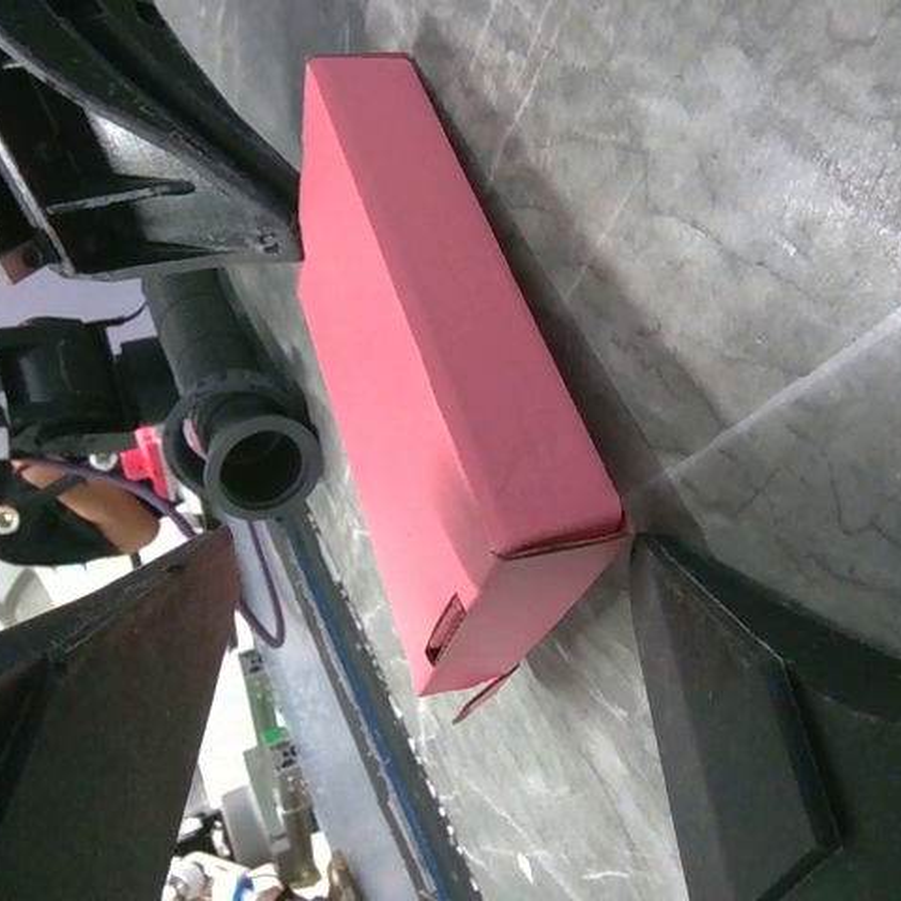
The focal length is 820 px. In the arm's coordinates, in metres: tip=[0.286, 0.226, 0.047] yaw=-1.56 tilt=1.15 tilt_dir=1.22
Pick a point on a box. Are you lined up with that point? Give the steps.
Box: pixel (494, 507)
Going straight down, the gripper lands at: (451, 544)
Gap right in the picture ≈ 0.011 m
Gap up in the picture ≈ 0.014 m
Picture right, in the arm's axes = (cos(yaw), sin(yaw)) = (cos(-1.56), sin(-1.56)) = (0.011, -1.000)
Picture up, in the arm's axes = (-sin(yaw), cos(yaw)) = (1.000, 0.011)
Move = gap right × picture right + gap up × picture up = 0.011 × (0.011, -1.000) + 0.014 × (1.000, 0.011) = (0.014, -0.011) m
New position = tip + move = (0.286, 0.226) + (0.014, -0.011) = (0.300, 0.215) m
Distance to move = √(0.014² + (-0.011)²) = 0.018 m
Lined up (within 0.02 m)? 0.018 < 0.02, so yes
